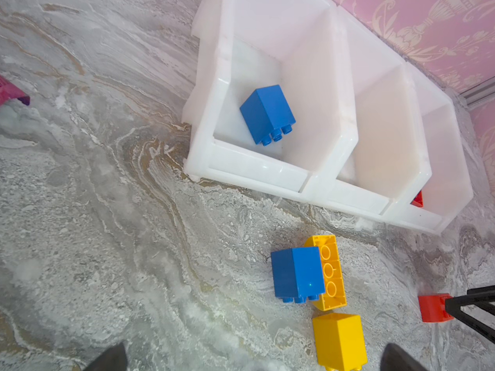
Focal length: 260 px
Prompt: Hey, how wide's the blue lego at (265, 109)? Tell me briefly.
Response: I'd put it at 4.3 centimetres.

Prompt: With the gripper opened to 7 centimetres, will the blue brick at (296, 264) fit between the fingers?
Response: Yep

